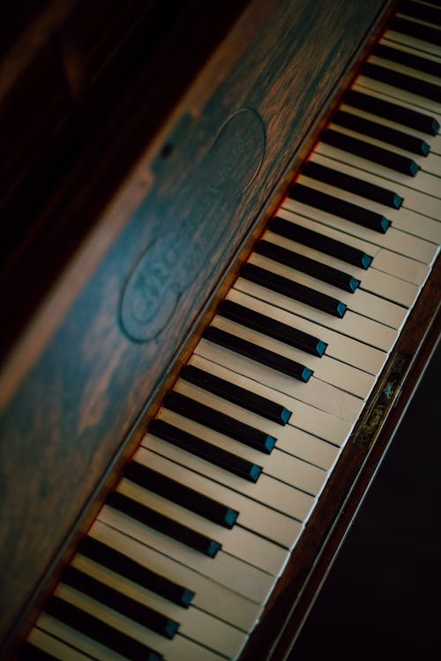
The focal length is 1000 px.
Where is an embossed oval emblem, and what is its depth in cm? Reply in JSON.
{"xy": [193, 226], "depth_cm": 74.0}
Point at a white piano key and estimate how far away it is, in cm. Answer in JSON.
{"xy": [195, 560], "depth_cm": 76.6}
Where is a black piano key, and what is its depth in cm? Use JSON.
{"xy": [120, 602], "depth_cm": 75.6}
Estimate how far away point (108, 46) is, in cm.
76.9
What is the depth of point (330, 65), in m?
0.834
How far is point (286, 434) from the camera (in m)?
0.799
